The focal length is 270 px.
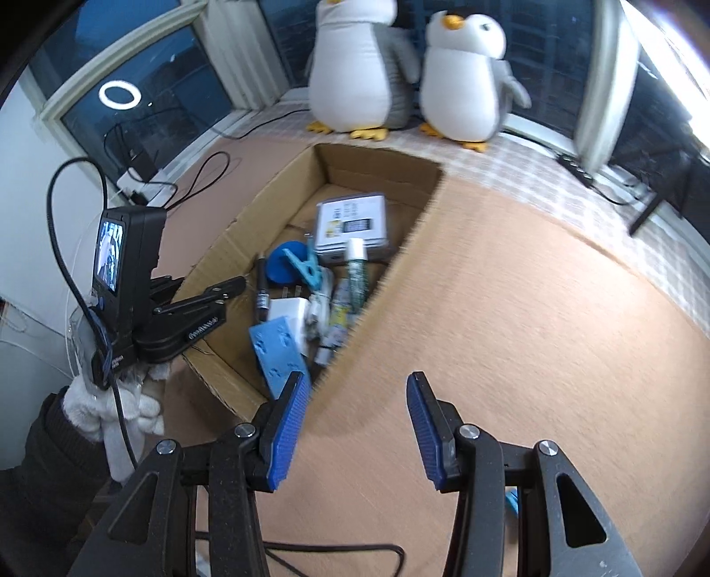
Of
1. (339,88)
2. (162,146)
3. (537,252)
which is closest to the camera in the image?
(537,252)

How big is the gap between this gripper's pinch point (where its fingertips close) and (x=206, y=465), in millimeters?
81

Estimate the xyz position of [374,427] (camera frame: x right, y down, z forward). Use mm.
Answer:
(14, 94, 202)

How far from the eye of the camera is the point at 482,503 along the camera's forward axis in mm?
47

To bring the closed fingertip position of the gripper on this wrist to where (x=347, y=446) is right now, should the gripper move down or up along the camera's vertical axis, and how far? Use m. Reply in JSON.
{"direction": "down", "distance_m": 0.074}

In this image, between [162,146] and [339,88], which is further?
[162,146]

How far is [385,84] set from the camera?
293 millimetres

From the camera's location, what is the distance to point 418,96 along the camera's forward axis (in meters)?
0.35

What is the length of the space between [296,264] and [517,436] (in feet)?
0.79

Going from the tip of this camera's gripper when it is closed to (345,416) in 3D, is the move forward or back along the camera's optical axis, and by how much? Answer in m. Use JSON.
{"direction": "forward", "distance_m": 0.081}

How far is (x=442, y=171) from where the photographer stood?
21.8cm

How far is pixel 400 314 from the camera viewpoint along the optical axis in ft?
0.78

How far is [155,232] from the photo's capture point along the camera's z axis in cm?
13.2

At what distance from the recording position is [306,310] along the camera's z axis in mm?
223

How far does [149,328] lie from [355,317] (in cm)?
15.8

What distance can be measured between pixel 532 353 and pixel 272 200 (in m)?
0.30

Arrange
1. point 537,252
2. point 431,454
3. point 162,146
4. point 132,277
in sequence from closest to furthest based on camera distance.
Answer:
point 431,454, point 132,277, point 537,252, point 162,146

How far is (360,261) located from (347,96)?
28.8cm

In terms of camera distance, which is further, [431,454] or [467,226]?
[467,226]

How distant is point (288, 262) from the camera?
26.2cm

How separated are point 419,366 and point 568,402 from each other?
140 mm

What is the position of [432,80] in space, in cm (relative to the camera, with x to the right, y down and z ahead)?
(10.1, -30.2, 25.9)

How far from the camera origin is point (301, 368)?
0.664 feet

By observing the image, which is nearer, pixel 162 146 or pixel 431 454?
pixel 431 454

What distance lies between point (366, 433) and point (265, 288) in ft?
0.54

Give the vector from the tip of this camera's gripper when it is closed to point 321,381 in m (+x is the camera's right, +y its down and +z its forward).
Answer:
(-0.022, 0.008, 0.032)

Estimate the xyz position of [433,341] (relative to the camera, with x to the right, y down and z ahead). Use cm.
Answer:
(6.4, 2.8, 22.1)
